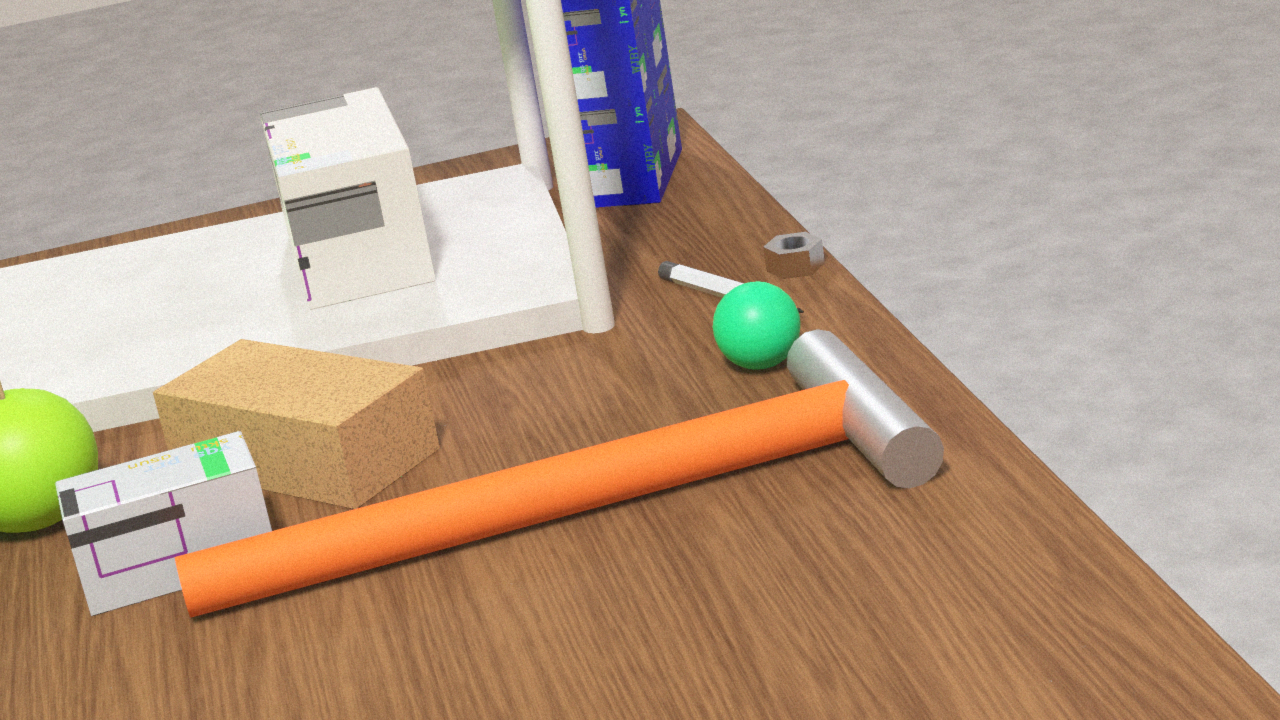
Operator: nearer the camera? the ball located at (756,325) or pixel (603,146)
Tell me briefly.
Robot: The nearer one is the ball located at (756,325).
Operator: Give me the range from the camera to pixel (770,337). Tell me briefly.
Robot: About 952 mm.
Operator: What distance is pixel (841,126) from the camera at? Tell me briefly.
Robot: I'd say 3769 mm.
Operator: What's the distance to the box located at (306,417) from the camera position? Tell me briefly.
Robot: It's 901 mm away.
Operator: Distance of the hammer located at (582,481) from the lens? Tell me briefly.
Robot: Maybe 860 mm.
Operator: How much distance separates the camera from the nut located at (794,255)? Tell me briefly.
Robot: Somewhere near 1061 mm.
